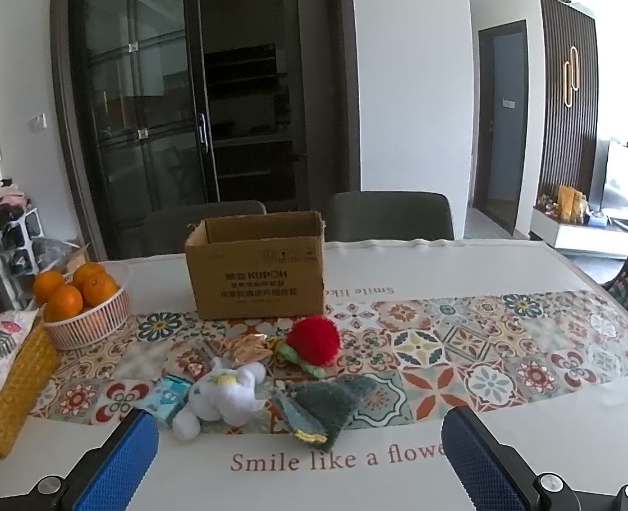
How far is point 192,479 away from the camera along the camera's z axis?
1.042 ft

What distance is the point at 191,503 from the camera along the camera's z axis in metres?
0.29

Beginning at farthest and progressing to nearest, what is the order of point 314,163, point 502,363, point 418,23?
point 314,163 > point 418,23 > point 502,363

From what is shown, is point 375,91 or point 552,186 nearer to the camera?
point 375,91

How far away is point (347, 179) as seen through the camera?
1744mm

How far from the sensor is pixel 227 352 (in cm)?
52.8

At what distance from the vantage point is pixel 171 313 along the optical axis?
64.4 centimetres

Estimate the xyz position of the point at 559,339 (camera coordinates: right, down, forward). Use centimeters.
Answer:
(46.3, 13.5, 51.6)

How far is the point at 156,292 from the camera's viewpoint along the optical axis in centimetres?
72.0

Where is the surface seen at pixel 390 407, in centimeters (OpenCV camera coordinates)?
(10.3, 19.7, 41.6)

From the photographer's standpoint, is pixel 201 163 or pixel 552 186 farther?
pixel 552 186

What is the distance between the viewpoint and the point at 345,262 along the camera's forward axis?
2.658 feet

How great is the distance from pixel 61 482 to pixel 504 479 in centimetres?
11.3

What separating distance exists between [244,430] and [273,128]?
5.789ft

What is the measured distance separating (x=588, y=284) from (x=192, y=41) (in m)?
1.88

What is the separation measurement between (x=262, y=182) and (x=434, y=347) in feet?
5.55

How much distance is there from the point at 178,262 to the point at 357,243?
0.47m

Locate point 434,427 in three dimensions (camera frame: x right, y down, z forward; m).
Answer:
(0.156, 0.211, 0.380)

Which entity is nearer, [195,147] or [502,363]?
[502,363]

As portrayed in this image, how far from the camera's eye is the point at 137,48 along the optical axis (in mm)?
1410

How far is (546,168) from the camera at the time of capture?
240.6 centimetres

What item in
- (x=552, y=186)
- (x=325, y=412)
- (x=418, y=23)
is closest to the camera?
(x=325, y=412)

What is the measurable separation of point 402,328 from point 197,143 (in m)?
1.50
